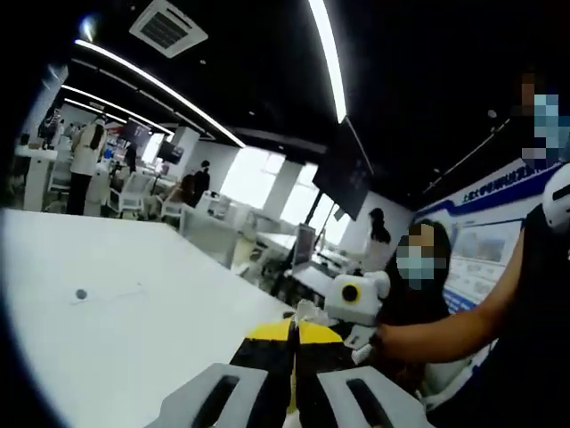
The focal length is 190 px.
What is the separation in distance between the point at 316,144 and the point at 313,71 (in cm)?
207.3

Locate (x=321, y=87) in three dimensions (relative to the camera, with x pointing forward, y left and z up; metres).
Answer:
(2.011, -0.373, 1.967)

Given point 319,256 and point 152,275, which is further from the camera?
point 319,256

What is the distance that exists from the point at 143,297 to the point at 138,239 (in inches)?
16.14

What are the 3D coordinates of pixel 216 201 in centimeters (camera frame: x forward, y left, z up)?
(378.5, 167.8, 65.4)

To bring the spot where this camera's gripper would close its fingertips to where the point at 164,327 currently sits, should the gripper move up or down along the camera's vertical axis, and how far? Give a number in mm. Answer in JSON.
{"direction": "down", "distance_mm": 183}

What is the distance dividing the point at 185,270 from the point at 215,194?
3714 millimetres

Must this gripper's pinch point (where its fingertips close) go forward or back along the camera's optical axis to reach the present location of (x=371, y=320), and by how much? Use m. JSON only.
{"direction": "forward", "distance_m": 0.090}

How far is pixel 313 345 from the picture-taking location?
76mm

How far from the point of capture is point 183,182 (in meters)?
2.478

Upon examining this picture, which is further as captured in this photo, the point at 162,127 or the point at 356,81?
the point at 162,127

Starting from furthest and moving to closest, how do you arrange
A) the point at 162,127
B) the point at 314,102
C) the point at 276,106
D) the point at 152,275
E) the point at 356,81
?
the point at 162,127 → the point at 276,106 → the point at 314,102 → the point at 356,81 → the point at 152,275

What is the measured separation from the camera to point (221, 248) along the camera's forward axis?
1.042 m

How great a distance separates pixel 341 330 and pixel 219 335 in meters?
0.352

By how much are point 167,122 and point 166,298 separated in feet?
21.911

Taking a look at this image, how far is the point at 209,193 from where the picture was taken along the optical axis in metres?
3.858

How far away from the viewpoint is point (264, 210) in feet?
15.678

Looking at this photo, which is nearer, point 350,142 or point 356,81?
point 350,142

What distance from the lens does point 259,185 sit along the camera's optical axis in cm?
485.6

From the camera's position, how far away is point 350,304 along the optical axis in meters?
0.228

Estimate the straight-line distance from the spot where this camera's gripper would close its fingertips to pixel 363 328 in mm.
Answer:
153

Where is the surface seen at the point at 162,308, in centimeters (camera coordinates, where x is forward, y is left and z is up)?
(38.6, 35.9, -21.0)

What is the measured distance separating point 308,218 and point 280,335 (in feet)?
2.972

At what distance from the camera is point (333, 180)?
2.601 feet

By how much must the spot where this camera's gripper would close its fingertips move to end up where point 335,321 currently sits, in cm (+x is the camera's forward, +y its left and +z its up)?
(11.2, -5.9, -7.4)

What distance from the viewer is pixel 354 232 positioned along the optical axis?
4.178m

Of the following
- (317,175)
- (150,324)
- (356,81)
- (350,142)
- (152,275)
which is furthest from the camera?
(356,81)
